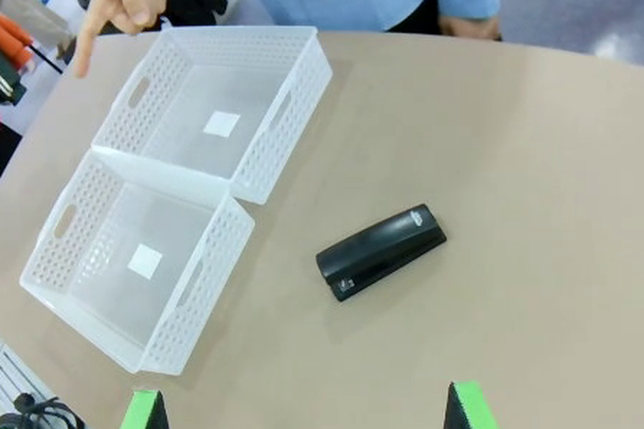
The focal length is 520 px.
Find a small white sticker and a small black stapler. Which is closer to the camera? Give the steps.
Small white sticker: at (222, 121), depth ≈ 68.1 cm
Small black stapler: at (363, 258), depth ≈ 45.8 cm
Comparison: 45.8 < 68.1
Closer to the camera: small black stapler
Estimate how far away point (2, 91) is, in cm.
171.3
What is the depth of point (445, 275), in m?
0.461
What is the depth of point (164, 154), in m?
0.714
